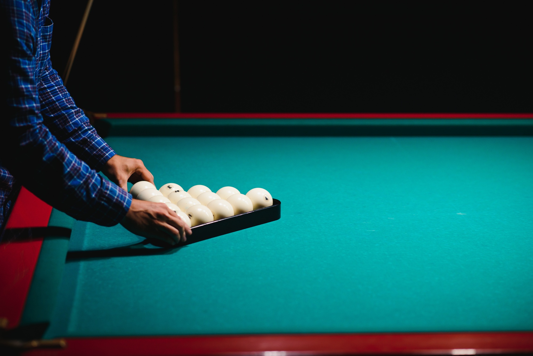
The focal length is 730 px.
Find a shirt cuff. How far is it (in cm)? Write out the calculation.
Pixel: (113, 203)
Opposite edges: (111, 225), (114, 183)
Size in the image = √((114 - 111)² + (225 - 183)²) = 42 px
Real size ≈ 10.5 cm
Distance = focal length × real size / size in the image = 730 × 10.5 / 42 = 182.5 cm
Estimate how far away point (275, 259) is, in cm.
182.3
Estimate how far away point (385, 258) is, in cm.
185.0
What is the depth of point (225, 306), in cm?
160.4
